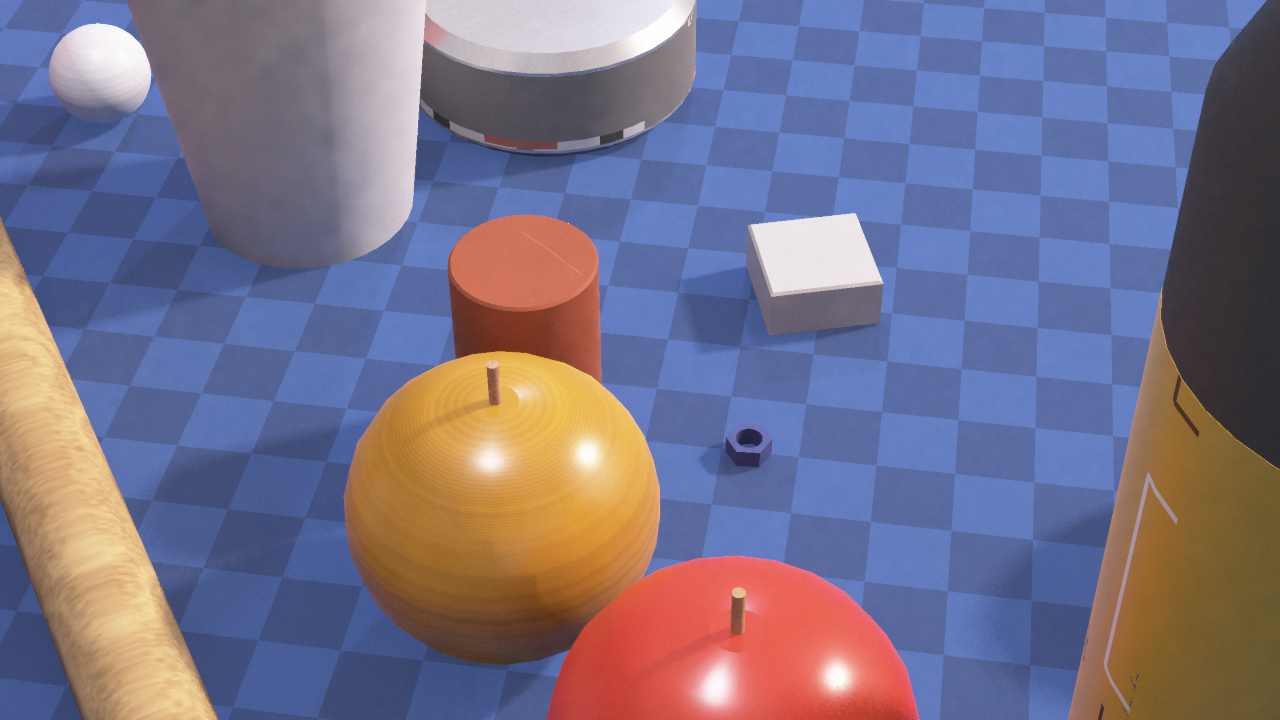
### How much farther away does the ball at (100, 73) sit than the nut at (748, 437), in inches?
3.2 in.

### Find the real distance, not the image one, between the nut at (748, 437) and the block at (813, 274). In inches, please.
2.0 in.

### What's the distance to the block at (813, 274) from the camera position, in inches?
20.4 in.

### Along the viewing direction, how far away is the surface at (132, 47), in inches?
22.9 in.

